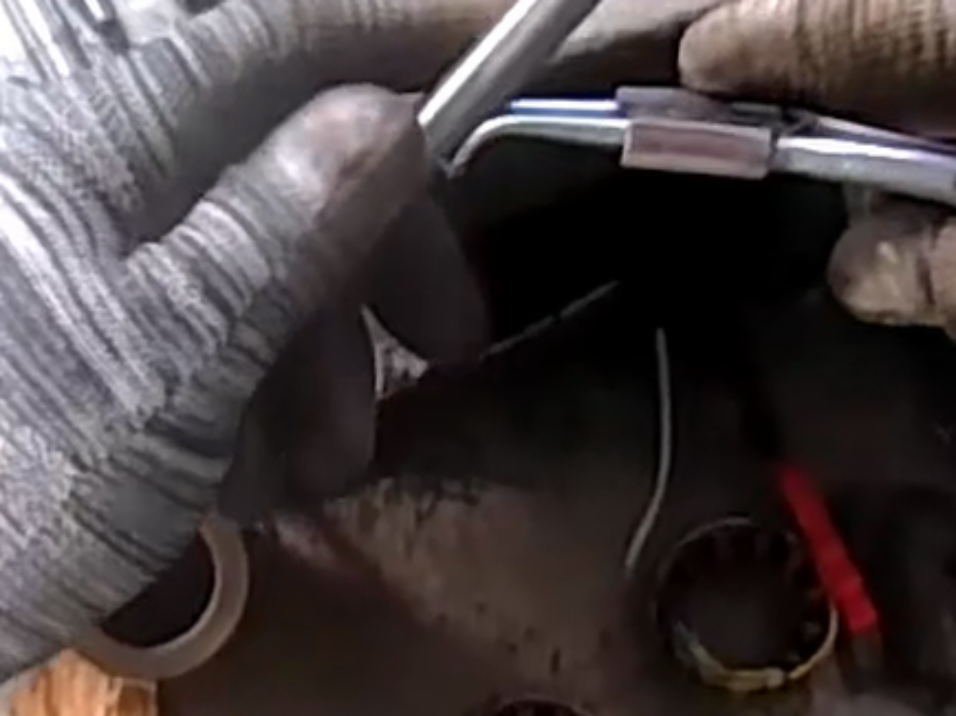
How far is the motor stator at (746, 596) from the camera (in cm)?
78.9
